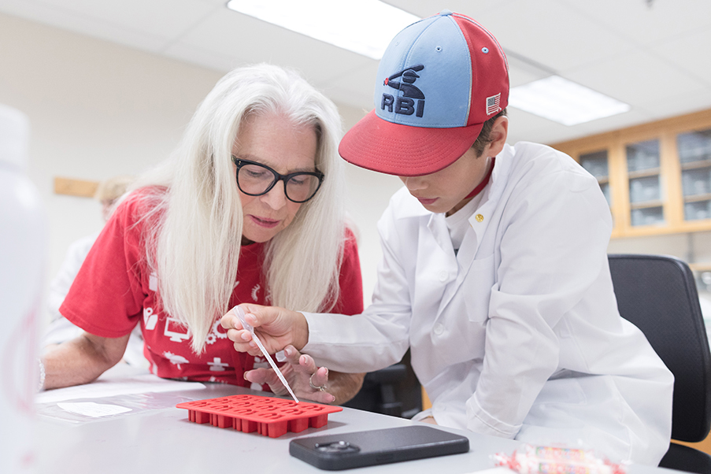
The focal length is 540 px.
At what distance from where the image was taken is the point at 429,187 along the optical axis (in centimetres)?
93

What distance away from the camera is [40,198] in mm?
271

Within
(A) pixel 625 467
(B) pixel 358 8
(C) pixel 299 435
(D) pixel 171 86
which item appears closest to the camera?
(A) pixel 625 467

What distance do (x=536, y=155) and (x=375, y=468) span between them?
70 cm

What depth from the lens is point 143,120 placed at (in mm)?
3316

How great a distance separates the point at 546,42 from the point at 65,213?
2.86 metres

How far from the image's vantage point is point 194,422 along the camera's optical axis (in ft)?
2.29

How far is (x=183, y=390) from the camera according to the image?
97 centimetres

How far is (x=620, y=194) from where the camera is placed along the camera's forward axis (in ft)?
15.3

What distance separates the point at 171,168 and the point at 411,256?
0.55 meters

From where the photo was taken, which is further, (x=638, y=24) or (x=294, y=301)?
(x=638, y=24)

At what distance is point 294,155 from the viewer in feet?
3.42

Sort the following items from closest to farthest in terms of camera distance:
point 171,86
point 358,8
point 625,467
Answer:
point 625,467 < point 358,8 < point 171,86

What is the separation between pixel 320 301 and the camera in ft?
3.69

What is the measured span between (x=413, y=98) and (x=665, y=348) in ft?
2.40

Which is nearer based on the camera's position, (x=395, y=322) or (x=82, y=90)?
(x=395, y=322)

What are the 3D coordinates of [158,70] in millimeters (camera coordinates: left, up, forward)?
(1211, 1024, 3363)

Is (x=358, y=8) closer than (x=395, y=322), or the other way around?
(x=395, y=322)

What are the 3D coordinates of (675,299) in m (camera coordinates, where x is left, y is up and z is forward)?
(-0.65, -0.13, 1.10)

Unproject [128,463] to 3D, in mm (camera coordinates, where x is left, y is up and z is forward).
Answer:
(219, -219, 526)

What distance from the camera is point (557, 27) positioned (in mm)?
2922

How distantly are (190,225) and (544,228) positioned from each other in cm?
66

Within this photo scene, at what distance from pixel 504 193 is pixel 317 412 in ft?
1.79
